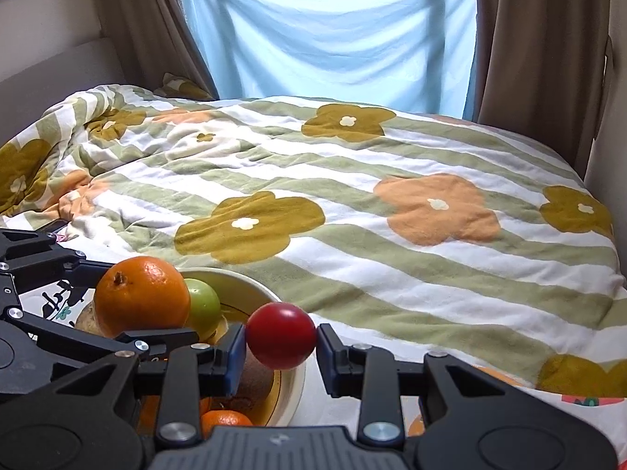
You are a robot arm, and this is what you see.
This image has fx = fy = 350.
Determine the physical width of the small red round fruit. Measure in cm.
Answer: approximately 3.1 cm
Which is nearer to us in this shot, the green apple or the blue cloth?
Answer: the green apple
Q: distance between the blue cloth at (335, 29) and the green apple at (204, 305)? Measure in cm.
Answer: approximately 138.2 cm
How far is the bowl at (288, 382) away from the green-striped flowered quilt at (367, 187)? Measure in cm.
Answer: approximately 61.5 cm
